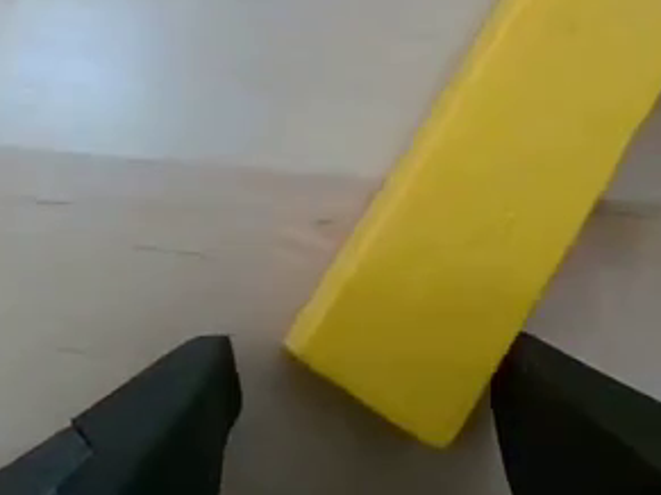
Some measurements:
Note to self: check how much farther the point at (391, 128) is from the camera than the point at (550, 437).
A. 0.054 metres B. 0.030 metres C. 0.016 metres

B

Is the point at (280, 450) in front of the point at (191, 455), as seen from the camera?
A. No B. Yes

A

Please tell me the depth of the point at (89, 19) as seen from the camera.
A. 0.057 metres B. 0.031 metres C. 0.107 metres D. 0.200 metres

C

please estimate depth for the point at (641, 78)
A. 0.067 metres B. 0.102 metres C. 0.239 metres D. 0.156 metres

B

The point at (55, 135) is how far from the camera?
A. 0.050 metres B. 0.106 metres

B

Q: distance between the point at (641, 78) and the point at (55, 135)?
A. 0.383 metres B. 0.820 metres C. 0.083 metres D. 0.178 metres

C

